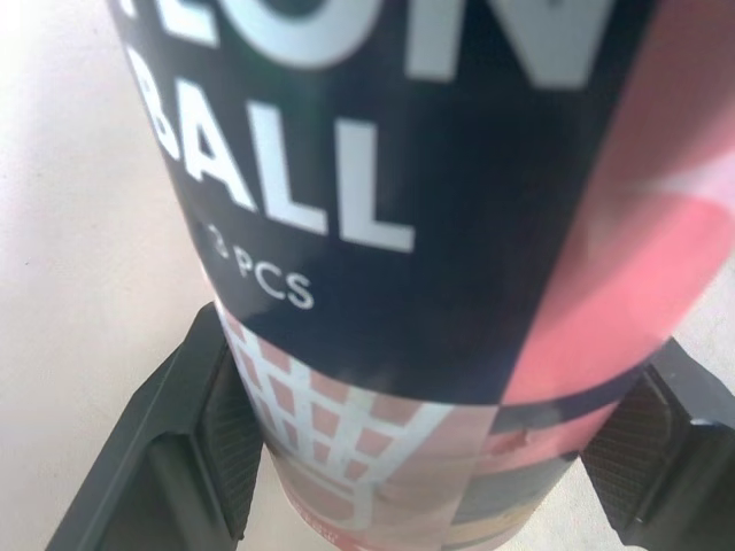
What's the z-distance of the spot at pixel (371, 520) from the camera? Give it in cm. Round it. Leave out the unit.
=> 6
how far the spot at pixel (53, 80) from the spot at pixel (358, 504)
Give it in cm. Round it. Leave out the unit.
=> 16
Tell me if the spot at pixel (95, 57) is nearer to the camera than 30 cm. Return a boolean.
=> true
